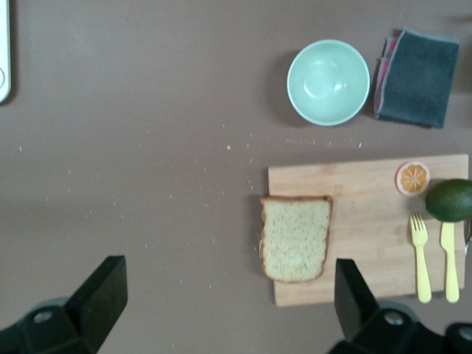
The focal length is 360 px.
Input: As seen in the picture, which way should the gripper move horizontally to close the gap between itself and the slice?
Output: Right.
Input: Toward which side of the image, left or right, must the blue bowl at (327, 83) move to be horizontally centred?
Output: Left.
Input: gripper goes 300 mm forward, fingertips short of the blue bowl at (327, 83)?
Output: Yes.
Input: From the slice, is the blue bowl at (327, 83) down or up in the frame?
Output: Up.
